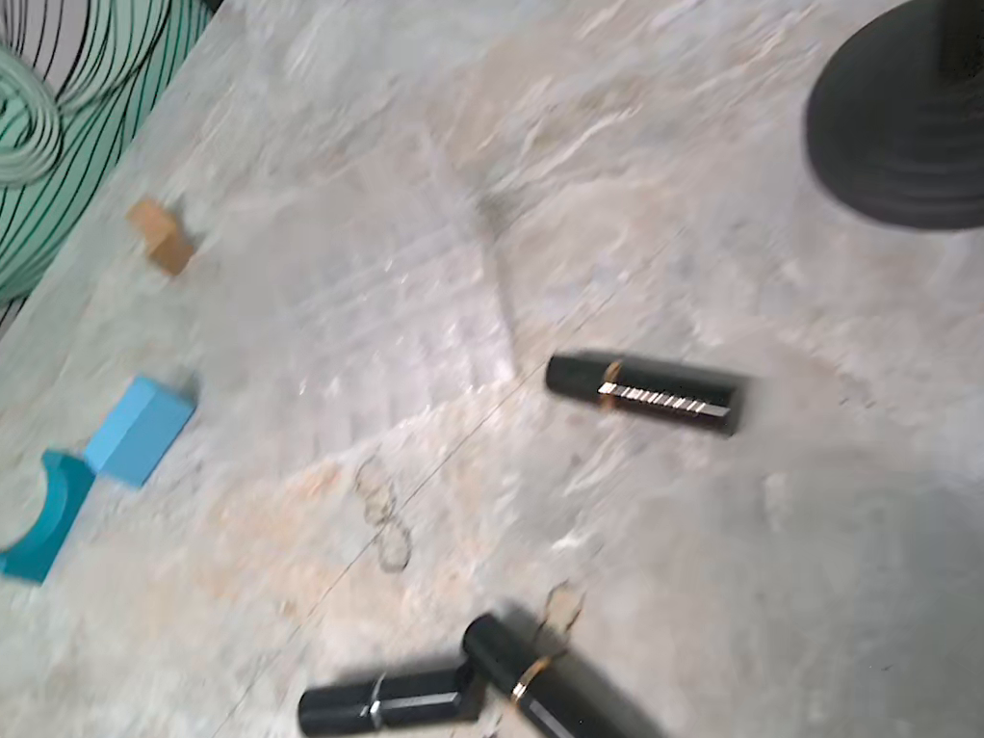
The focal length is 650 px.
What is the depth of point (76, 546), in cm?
37.3
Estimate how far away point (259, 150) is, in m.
0.42
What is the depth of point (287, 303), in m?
0.35
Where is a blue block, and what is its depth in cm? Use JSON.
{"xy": [128, 446], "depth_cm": 35.1}
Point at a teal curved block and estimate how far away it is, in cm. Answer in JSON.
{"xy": [25, 563], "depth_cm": 37.9}
